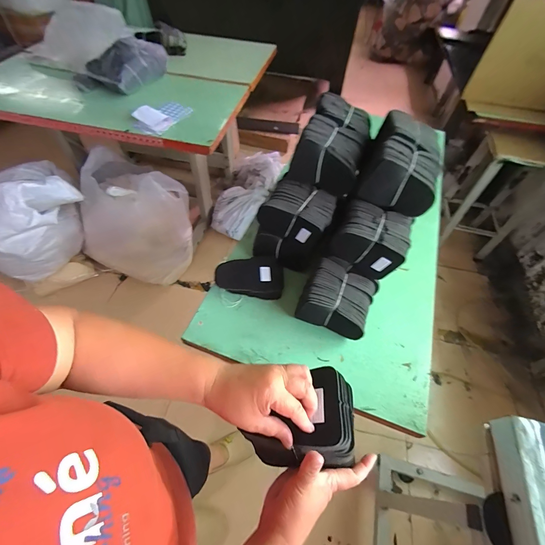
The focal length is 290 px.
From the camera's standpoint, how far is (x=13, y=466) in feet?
0.583

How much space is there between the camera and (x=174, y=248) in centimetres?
141.2

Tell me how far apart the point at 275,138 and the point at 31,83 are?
1.422 m

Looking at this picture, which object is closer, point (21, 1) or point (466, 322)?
point (466, 322)

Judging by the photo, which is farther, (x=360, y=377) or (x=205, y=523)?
(x=205, y=523)

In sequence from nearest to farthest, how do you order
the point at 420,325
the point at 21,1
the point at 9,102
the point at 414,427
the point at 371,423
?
the point at 414,427, the point at 420,325, the point at 371,423, the point at 9,102, the point at 21,1

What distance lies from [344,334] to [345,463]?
297 millimetres

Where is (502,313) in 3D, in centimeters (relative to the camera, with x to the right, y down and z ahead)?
(125.9, 22.3, 157.1)

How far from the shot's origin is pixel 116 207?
127.4cm

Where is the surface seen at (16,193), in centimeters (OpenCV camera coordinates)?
(-95.4, -29.2, 106.9)

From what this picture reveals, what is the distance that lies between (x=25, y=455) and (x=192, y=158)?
1.595 metres

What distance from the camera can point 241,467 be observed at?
1079mm

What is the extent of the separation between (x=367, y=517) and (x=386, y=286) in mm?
855

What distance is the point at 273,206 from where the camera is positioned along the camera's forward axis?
24.52 inches

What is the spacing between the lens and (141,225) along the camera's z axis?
1272mm

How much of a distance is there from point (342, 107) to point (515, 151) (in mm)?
1211

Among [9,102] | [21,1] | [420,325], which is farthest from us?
[21,1]

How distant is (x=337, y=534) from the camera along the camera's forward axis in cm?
99.6

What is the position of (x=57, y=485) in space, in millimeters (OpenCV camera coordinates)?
(-142, 140, 190)

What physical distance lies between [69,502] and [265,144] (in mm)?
2302

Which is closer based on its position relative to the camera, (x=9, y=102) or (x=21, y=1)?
(x=9, y=102)

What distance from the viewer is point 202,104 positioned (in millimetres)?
1260

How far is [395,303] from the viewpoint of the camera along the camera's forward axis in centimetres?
70.6
